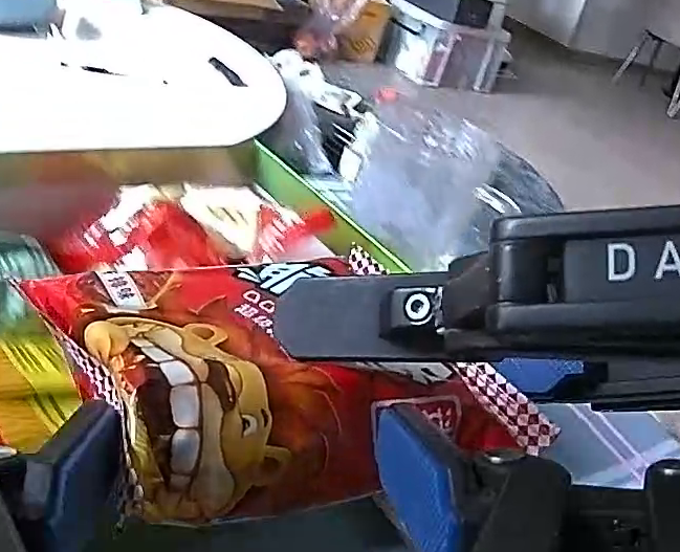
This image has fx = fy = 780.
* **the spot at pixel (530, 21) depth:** 437.2 centimeters
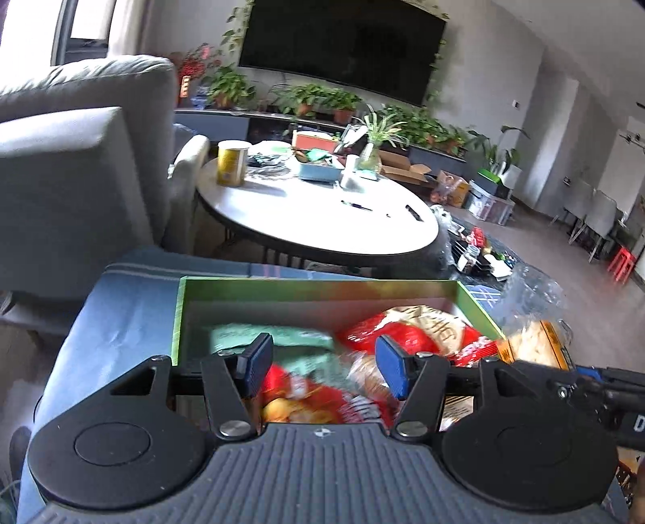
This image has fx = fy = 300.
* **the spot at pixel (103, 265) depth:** 41.7 centimeters
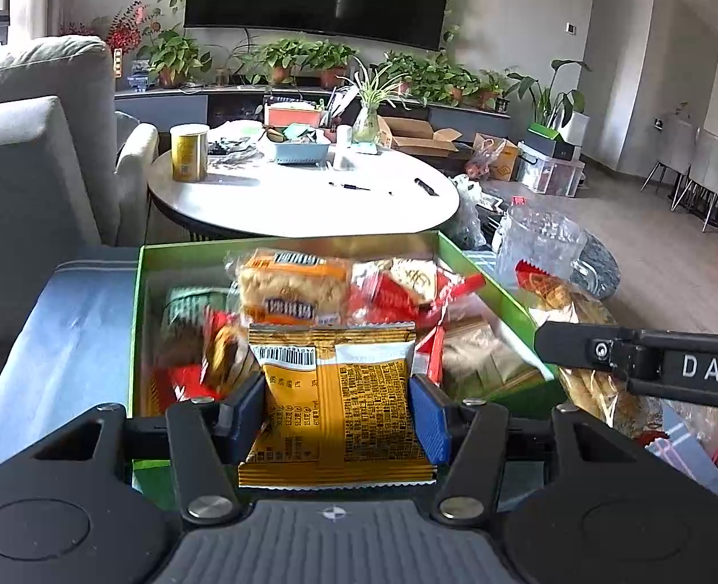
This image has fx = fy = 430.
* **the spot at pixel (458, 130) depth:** 258.2 centimeters
